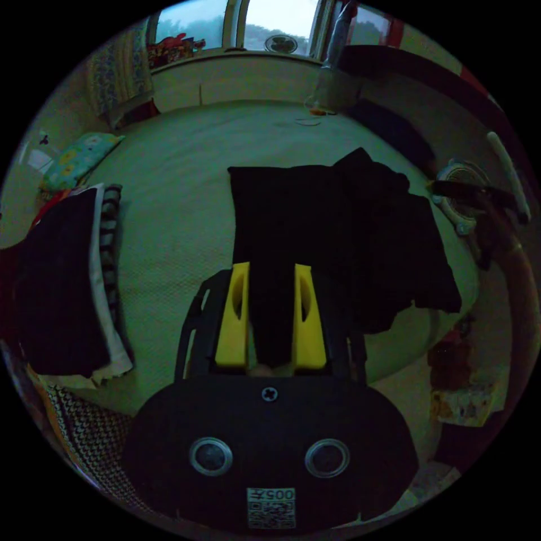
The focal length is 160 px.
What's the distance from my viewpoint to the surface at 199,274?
I'd estimate 0.297 m.
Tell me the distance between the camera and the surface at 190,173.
0.388 m or so.
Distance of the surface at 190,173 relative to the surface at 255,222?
Just about 0.297 m.
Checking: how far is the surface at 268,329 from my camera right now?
Its depth is about 0.263 m.
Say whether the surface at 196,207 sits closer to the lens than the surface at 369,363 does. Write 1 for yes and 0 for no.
0
